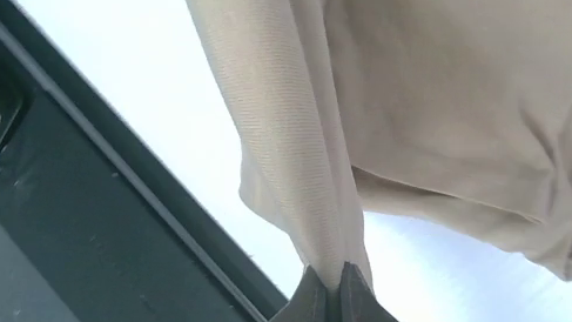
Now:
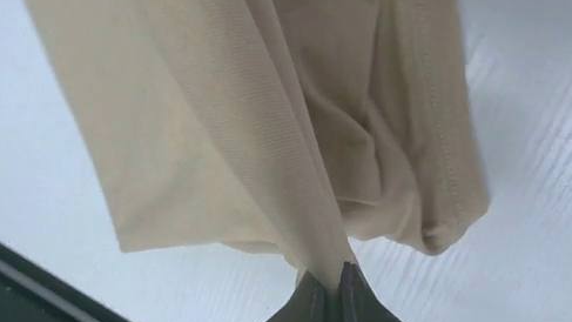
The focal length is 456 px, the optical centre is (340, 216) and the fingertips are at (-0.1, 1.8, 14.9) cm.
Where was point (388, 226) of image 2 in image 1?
[537, 244]
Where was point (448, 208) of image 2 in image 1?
out of view
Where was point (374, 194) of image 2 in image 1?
[541, 215]
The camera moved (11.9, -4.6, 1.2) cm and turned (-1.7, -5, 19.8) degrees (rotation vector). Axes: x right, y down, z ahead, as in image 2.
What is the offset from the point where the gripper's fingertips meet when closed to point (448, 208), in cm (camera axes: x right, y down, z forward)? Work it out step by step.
Same point in image 1: out of view, so can't triangulate
Depth by eye ≈ 24.0 cm
Right of the camera = (x - centre x) × depth / focal length = (448 - 340) × 24.0 / 456 = 5.7 cm
Down from the camera = (y - centre y) × depth / focal length = (208 - 216) × 24.0 / 456 = -0.4 cm
Offset = (right, down, depth) - fingertips = (5.7, -0.4, 24.0) - (-0.1, 1.8, 14.9) = (5.8, -2.2, 9.1) cm
If I closed now, would that point be between the fingertips? no
